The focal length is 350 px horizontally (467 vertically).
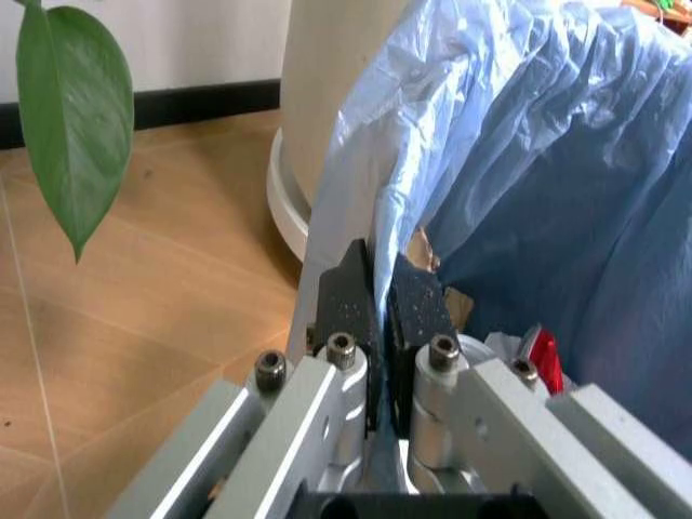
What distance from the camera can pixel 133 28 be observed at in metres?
0.60

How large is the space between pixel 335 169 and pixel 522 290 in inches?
6.68

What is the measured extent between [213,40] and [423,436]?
0.76 metres

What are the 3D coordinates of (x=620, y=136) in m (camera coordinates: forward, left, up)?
(0.179, -0.142, 0.048)

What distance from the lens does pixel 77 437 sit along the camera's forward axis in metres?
0.40

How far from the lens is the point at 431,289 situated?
109 millimetres

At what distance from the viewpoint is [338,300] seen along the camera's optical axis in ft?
0.34

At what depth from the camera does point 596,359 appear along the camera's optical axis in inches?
8.60

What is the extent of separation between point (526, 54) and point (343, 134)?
3.27 inches

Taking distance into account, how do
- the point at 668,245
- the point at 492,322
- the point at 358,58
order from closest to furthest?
the point at 668,245 → the point at 492,322 → the point at 358,58

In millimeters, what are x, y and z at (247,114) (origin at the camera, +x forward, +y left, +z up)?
(803, 221, 252)

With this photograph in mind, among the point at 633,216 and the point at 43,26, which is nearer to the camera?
the point at 43,26

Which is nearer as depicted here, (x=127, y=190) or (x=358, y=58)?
(x=358, y=58)

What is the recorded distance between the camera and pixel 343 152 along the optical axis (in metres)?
0.14

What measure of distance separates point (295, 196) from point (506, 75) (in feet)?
1.47

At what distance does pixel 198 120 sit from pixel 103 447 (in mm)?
526

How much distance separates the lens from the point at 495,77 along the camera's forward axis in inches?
5.41

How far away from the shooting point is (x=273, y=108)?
2.817 feet

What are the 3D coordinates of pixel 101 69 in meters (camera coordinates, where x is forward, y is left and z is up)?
(0.174, 0.121, 0.072)

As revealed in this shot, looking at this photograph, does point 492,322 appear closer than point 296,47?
Yes

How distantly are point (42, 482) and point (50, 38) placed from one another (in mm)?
382

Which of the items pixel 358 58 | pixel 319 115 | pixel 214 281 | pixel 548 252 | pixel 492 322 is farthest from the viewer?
pixel 214 281

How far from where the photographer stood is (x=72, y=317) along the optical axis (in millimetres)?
463
